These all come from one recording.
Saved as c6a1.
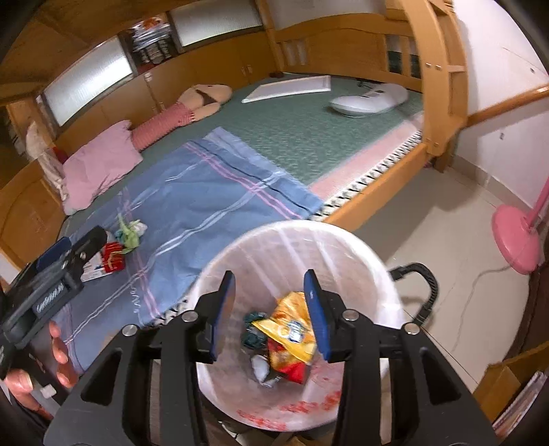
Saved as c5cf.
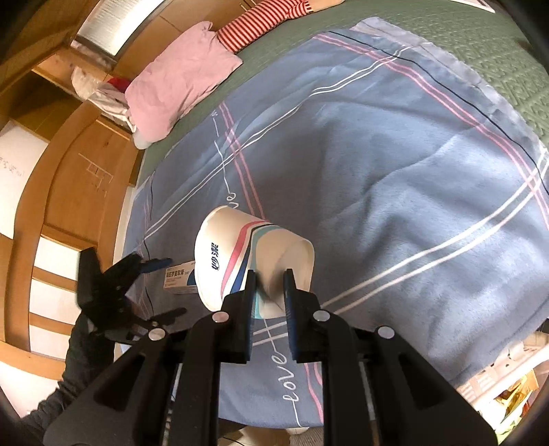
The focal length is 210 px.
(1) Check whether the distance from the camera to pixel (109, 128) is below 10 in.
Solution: no
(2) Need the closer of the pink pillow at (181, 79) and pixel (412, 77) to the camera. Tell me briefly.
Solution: That would be pixel (412, 77).
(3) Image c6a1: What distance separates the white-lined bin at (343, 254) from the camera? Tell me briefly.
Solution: About 11.1 in.
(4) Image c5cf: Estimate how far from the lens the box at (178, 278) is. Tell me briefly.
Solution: Around 12.6 in.
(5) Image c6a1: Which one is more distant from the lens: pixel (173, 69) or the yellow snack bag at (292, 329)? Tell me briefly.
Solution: That would be pixel (173, 69).
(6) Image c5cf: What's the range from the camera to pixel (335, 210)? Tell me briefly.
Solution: Estimated at 9.1 in.
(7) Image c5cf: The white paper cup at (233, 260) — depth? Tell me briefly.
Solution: Approximately 5.4 in.
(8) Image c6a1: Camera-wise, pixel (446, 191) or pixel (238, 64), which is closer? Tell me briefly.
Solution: Pixel (446, 191) sits closer.
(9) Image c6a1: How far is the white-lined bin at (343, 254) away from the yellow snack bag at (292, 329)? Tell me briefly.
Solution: About 5.7 in.
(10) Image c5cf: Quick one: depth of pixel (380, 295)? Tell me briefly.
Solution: Looks like 6.8 in.
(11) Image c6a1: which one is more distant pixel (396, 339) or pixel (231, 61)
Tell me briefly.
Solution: Pixel (231, 61) is more distant.
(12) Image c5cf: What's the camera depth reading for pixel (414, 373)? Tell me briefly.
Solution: Around 1.7 in.
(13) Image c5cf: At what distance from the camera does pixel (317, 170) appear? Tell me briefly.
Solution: 10.4 in, roughly.
